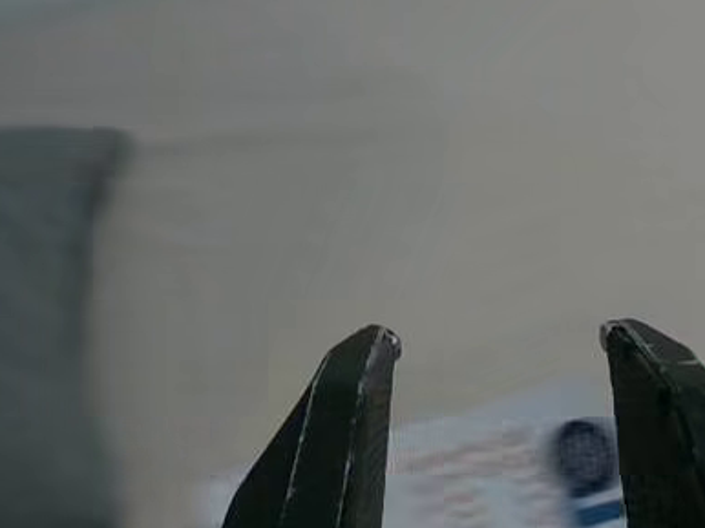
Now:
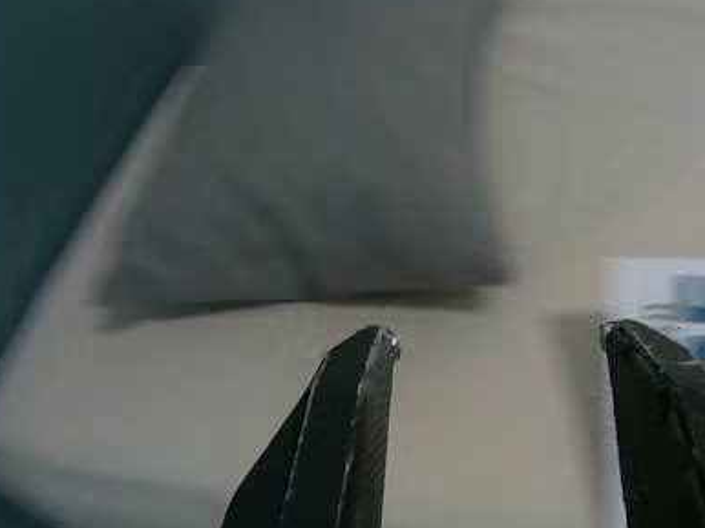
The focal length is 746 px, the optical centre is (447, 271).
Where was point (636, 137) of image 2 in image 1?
[269, 286]
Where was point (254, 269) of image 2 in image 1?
out of view
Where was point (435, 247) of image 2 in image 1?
[15, 513]
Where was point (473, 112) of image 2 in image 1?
[62, 317]
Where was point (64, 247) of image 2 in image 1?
out of view
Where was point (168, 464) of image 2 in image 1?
out of view
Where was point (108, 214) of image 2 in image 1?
out of view
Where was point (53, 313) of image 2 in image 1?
out of view
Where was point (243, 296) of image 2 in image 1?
out of view
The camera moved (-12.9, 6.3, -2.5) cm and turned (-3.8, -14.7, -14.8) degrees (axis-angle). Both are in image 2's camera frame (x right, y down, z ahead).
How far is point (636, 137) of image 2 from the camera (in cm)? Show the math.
Same point in image 1: (269, 286)
Lens distortion: small
With the camera's turn undone = (269, 286) rotated by (3.8, 14.7, 14.8) degrees = (470, 216)
Disparity in x = 470 − 636 = -166 px
Pixels from centre = 470 − 447 = 23 px
Depth = (focal length × move right − pixels from centre × move ahead) / disparity = (746 × (-12.9) − 23 × (-2.5)) / (-166) = (-9623.4 − (-57.5)) / (-166) = -9565.9 / (-166) = 57.6 cm
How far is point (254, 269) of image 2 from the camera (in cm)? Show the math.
Same point in image 1: out of view, so can't triangulate
Estimated depth ≈ 48.3 cm
